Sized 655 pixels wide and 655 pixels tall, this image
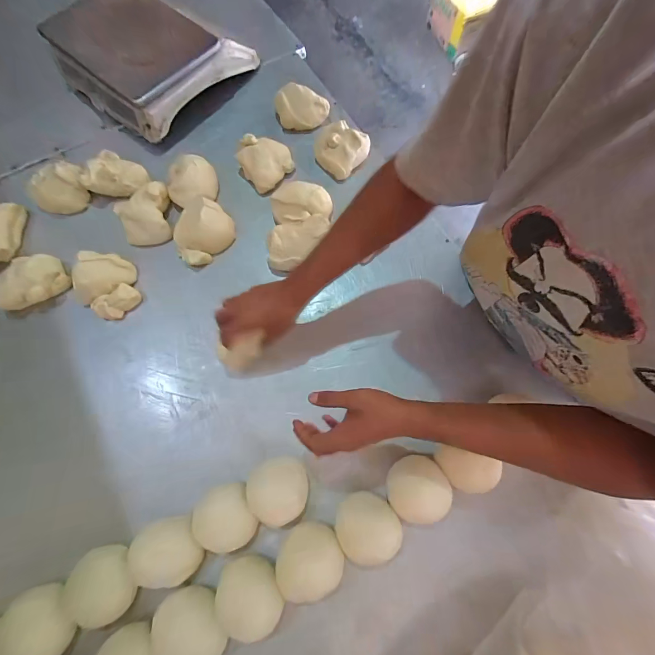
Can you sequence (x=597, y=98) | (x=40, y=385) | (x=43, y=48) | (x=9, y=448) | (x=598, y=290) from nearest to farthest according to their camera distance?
(x=597, y=98) < (x=598, y=290) < (x=9, y=448) < (x=40, y=385) < (x=43, y=48)

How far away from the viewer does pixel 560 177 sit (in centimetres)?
20.9

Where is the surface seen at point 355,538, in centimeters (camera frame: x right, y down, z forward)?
(3.9, 29.0, 44.5)

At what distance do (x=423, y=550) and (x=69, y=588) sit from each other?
0.526 meters

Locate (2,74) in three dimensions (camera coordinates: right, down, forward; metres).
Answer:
(-0.832, -0.648, 0.827)

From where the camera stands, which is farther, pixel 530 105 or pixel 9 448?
pixel 9 448

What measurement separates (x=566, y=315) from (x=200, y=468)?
527mm

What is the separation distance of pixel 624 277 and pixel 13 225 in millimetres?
950

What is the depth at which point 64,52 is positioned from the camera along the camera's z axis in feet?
2.280

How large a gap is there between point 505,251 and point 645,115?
0.140 m

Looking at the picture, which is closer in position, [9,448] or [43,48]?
[9,448]

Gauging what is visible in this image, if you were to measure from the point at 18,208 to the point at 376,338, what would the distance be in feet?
2.548

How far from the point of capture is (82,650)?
0.437m

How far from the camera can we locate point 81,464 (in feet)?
1.635

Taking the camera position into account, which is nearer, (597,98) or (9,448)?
(597,98)

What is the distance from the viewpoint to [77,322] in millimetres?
597

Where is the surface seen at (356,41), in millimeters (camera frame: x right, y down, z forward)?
(173, -1720, 1940)

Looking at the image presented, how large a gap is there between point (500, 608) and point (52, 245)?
99.4 centimetres

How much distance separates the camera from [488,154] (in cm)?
26.6

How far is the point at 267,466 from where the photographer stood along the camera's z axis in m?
0.504

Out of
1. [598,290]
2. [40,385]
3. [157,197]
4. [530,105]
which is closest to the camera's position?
[530,105]

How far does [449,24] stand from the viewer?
5.863 feet

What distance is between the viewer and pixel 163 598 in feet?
1.492
